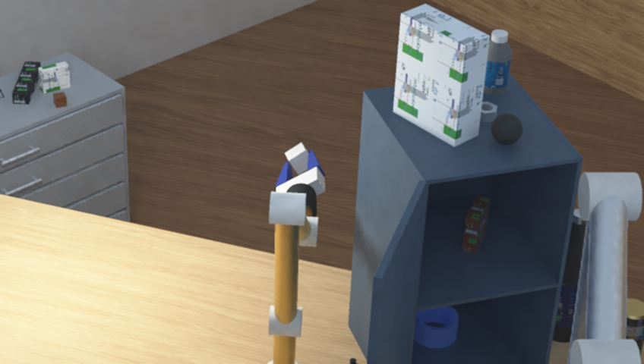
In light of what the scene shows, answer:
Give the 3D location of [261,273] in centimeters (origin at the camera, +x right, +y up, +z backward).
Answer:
(-13.2, -20.0, -316.8)

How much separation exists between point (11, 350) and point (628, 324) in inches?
48.80

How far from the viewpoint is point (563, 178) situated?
262.3 centimetres

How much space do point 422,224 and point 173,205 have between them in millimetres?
2260

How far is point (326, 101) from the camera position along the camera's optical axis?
527.6cm

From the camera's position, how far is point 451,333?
116.61 inches

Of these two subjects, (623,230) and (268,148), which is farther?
(268,148)

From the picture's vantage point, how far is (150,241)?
3249 millimetres

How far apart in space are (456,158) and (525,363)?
0.57m

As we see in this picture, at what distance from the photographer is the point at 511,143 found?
2566 mm

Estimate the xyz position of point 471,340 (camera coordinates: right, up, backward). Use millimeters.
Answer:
(309, -328, -2993)

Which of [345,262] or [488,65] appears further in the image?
[345,262]

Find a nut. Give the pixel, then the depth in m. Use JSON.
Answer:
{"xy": [487, 112], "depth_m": 2.634}

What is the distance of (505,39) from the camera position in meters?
2.68

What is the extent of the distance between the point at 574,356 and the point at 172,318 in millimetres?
1018

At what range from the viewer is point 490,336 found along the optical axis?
3008 millimetres

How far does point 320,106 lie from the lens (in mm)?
5247

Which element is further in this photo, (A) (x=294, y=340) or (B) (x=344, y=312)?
(B) (x=344, y=312)
